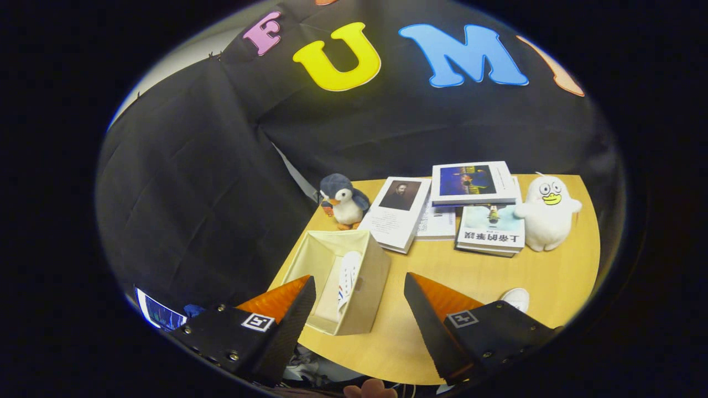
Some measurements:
Say the depth of the penguin plush near x=344, y=201. [centimeters] Reply in plain English.
Maybe 56.1 centimeters.
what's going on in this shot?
A fisheye view past two gripper fingers shows a wooden table with plush toys, books and a cream box in front of a black cloth with colorful letters.
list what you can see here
A penguin plush, a white plush with a yellow bill, several books, a cream box, a wooden table, a black cloth, colorful letters and two gripper fingers.
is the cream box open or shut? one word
Open
Estimate the true distance between the wooden table near x=475, y=276 and the penguin plush near x=344, y=201. [centimeters] Reply in plain English.
It's about 44.9 centimeters.
What is the distance between point x=421, y=245 and the open cream storage box near x=369, y=276, measured point to point? [centimeters] Reply in plain English.
20.1 centimeters
Between point x=421, y=245 and the open cream storage box near x=369, y=276, which is nearer the lens? Reply in plain English.
Going with the open cream storage box near x=369, y=276.
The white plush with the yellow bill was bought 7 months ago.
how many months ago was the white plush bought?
It was bought 7 months ago.
